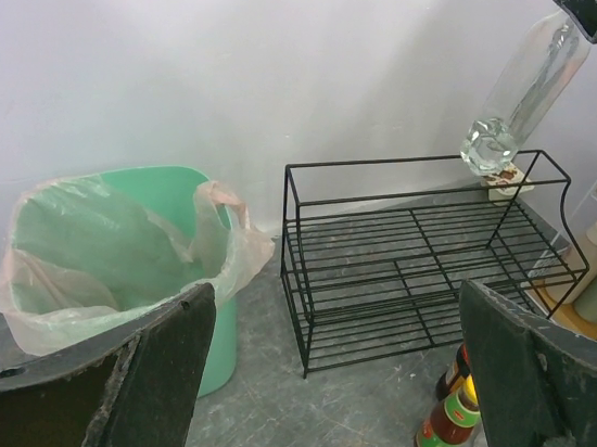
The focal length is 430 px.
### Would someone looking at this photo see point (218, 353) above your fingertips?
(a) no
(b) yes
a

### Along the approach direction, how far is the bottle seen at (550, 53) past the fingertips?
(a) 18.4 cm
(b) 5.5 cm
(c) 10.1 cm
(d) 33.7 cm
d

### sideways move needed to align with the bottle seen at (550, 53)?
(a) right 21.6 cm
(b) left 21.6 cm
a

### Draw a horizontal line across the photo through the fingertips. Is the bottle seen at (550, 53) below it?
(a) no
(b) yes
a

